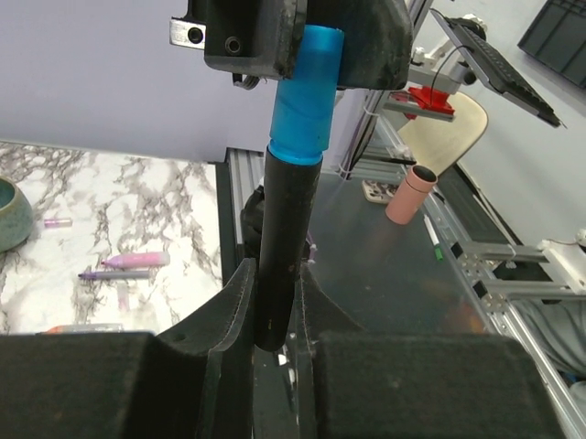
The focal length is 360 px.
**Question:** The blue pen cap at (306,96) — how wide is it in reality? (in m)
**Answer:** 0.015 meters

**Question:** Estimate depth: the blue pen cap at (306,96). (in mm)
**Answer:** 87 millimeters

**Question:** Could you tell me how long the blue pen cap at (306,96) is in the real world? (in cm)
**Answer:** 3.4 centimeters

